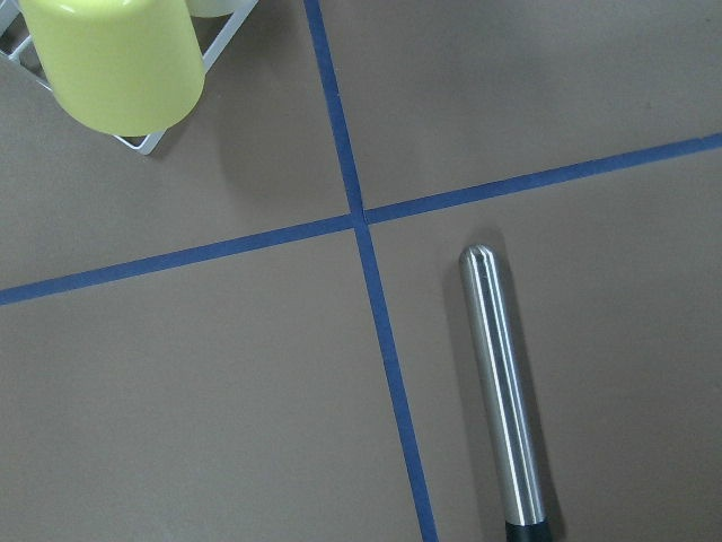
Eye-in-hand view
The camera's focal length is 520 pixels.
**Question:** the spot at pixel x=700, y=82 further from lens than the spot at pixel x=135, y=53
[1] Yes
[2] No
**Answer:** [1] Yes

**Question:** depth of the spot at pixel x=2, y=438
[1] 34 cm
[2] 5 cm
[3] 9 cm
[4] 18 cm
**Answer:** [1] 34 cm

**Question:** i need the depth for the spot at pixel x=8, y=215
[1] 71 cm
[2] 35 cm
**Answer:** [2] 35 cm

